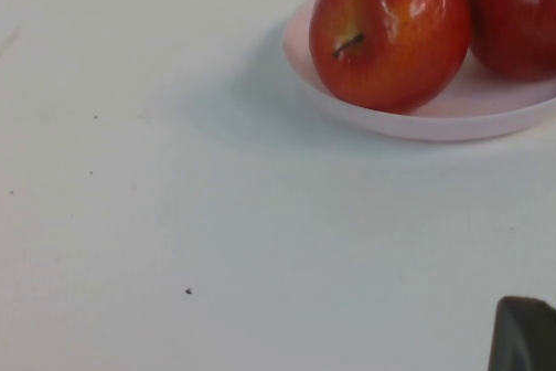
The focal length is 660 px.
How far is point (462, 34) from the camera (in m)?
0.319
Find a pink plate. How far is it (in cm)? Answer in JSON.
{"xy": [480, 105], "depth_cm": 35.8}
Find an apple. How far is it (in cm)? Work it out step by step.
Pixel: (389, 22)
Edge pixels: (313, 10), (467, 48)
Size in the image = sqrt((467 - 313)^2 + (48 - 10)^2) = 159 px
Actual size: about 7.7 cm
Distance = focal length * actual size / size in the image = 660 * 7.7 / 159 = 32.0 cm
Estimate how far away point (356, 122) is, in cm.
34.0
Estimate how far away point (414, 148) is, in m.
0.344
